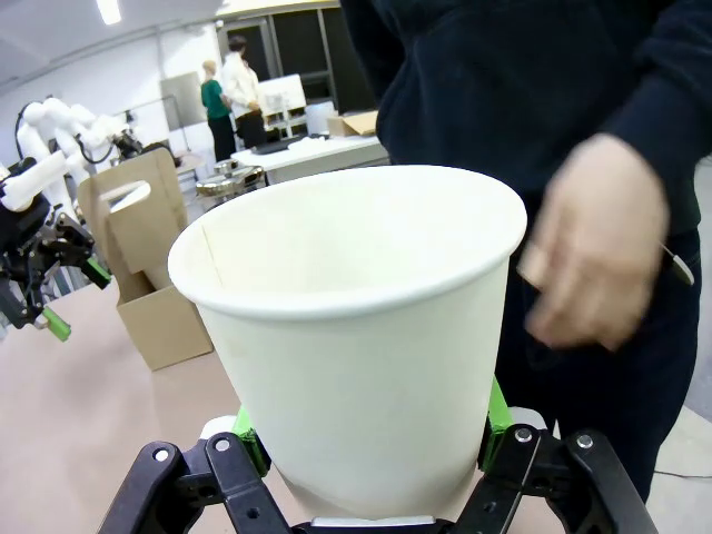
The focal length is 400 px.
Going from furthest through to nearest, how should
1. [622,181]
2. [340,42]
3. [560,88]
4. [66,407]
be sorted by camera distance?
[340,42] → [66,407] → [560,88] → [622,181]

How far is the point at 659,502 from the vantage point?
860 mm

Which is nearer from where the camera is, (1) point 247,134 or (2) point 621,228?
(2) point 621,228

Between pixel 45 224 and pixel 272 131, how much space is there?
4.555 metres

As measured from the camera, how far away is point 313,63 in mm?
5766

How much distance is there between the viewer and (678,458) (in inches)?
37.88

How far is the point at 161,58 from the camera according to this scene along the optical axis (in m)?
4.937

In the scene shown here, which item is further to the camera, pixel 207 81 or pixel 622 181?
pixel 207 81

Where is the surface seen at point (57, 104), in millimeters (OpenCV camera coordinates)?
(-1502, -860, 1513)

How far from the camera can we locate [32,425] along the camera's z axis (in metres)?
0.355

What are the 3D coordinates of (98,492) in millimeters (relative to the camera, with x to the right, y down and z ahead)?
(-230, 194, 273)

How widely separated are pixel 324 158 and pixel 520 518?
4.720 ft

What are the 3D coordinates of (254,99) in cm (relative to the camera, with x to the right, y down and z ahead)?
(-102.2, -175.7, 372.6)

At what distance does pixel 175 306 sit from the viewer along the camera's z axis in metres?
0.405

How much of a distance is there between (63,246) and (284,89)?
4688 millimetres

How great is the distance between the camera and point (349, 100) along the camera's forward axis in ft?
20.148

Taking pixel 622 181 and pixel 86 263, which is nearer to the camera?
pixel 622 181

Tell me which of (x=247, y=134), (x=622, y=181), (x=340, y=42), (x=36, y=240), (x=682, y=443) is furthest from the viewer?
(x=340, y=42)

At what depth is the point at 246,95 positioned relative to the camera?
365.6 cm

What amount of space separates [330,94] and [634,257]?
655.5 cm

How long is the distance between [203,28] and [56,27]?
2.632 metres

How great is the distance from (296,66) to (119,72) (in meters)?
2.718

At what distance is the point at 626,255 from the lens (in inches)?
7.69
